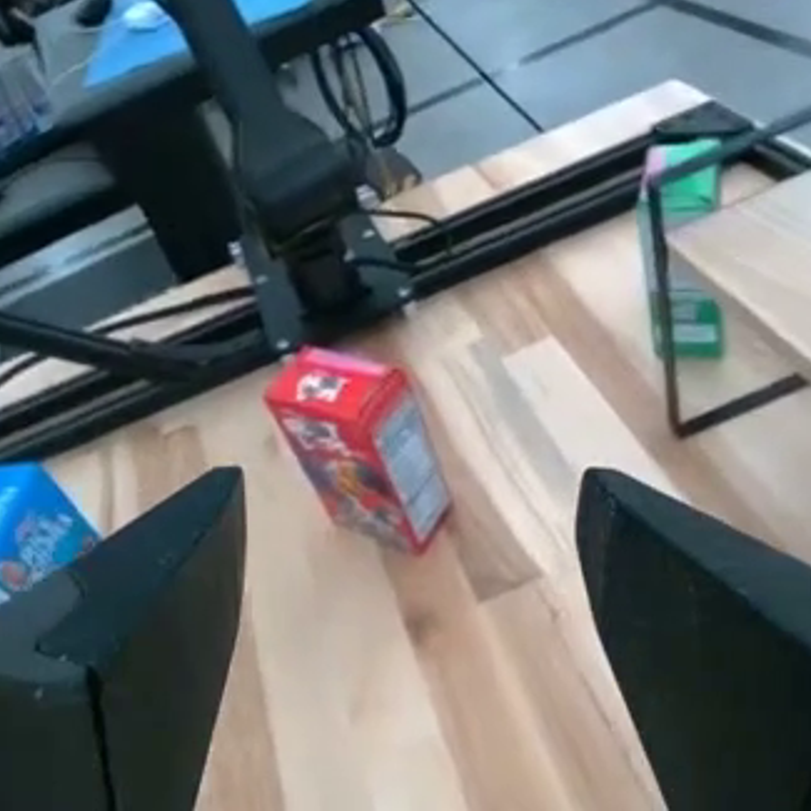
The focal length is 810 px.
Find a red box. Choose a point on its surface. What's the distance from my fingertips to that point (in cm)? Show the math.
Where the fingertips would meet: at (419, 503), depth ≈ 10.9 cm
Red box: at (340, 400), depth ≈ 43.7 cm
Forward = object depth - fingertip depth = 43.7 - 10.9 = 32.8 cm
Right of the fingertips ≈ -1.1 cm
Down from the fingertips ≈ 0.0 cm
Distance = sqrt(forward^2 + right^2 + down^2) = sqrt(32.8^2 + (-1.1)^2 + 0.0^2) = 32.8 cm
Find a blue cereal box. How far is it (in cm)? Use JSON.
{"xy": [18, 532], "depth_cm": 46.5}
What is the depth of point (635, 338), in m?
0.574
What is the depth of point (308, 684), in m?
0.456
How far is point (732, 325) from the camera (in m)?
0.551
